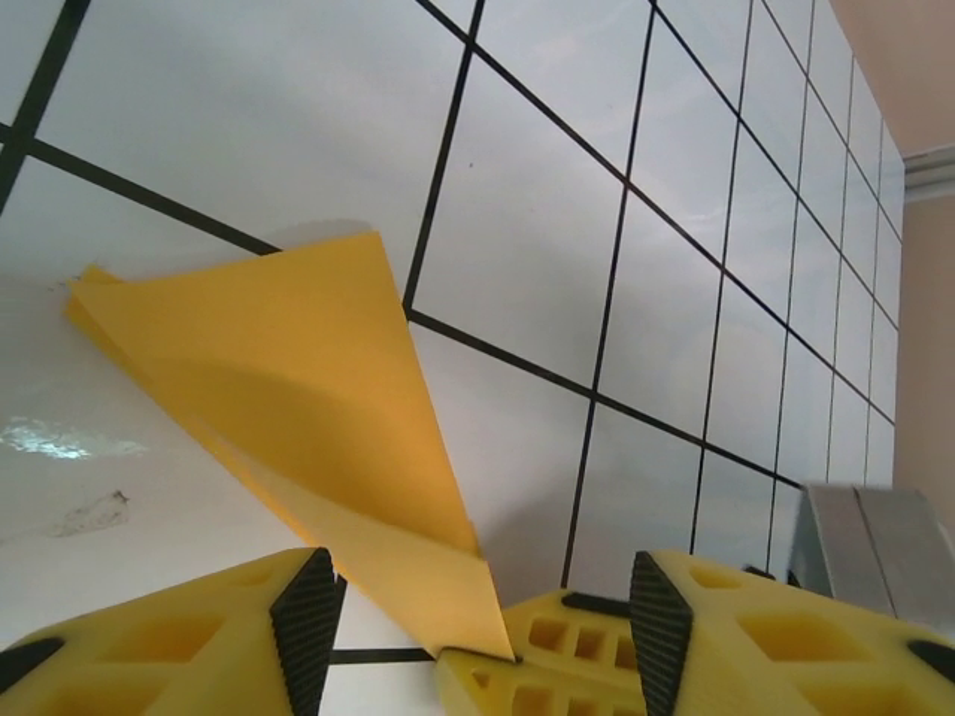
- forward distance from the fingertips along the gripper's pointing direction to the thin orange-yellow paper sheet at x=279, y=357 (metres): 0.07
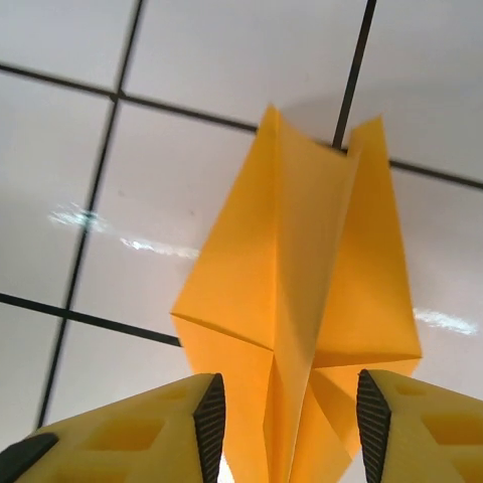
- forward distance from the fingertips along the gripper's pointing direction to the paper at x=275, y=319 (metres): 0.07
